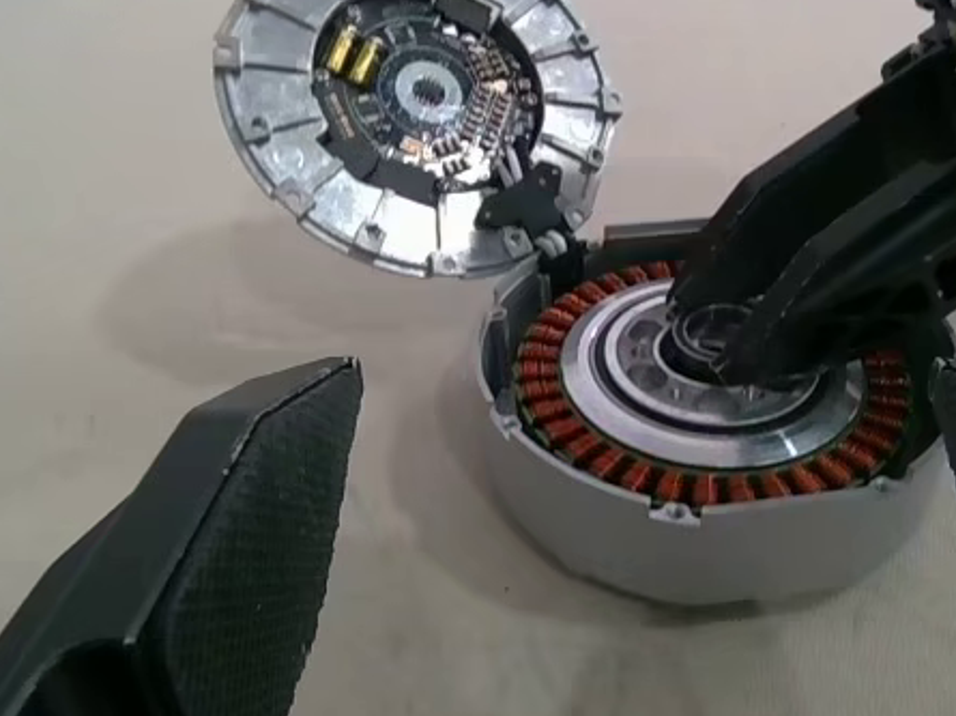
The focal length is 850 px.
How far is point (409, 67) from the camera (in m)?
0.195
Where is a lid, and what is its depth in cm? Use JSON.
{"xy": [415, 95], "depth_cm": 19.5}
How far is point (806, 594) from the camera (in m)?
0.155
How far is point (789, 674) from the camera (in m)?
0.142
